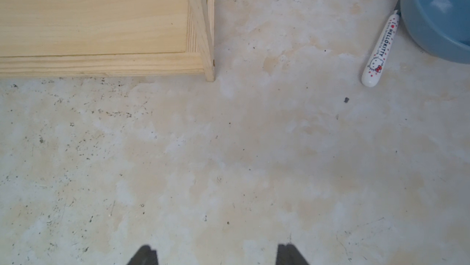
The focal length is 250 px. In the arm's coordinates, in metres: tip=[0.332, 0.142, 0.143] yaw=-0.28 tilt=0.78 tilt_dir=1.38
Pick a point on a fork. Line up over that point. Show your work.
Fork: at (382, 41)
Spot straight below the gripper: (231, 218)
Gap right in the picture: about 0.153 m
Gap up in the picture: about 0.158 m
Picture right, in the arm's axes = (cos(yaw), sin(yaw)) = (cos(-0.28), sin(-0.28)) = (0.961, -0.276)
Picture up, in the arm's axes = (-sin(yaw), cos(yaw)) = (0.276, 0.961)
Move = gap right * picture right + gap up * picture up = 0.153 * (0.961, -0.276) + 0.158 * (0.276, 0.961) = (0.191, 0.110) m
Target = tip + move = (0.332, 0.142) + (0.191, 0.110) = (0.523, 0.252) m
Distance to move = sqrt(0.191^2 + 0.110^2) = 0.220 m
Lined up to begin with (within 0.02 m)? 0.220 >= 0.02, so no
